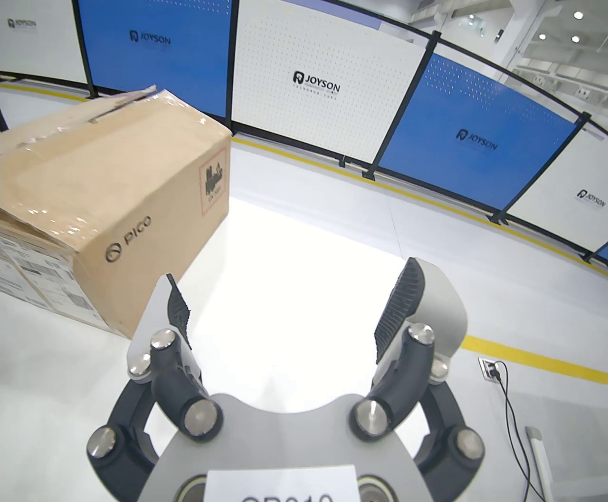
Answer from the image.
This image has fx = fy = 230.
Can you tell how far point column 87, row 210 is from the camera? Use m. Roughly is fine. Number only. 0.2
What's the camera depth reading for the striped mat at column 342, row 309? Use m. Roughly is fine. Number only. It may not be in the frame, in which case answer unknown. unknown
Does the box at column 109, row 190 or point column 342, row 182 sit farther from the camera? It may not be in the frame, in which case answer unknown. point column 342, row 182
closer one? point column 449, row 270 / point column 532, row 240 point column 449, row 270
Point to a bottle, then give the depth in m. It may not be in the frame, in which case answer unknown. unknown
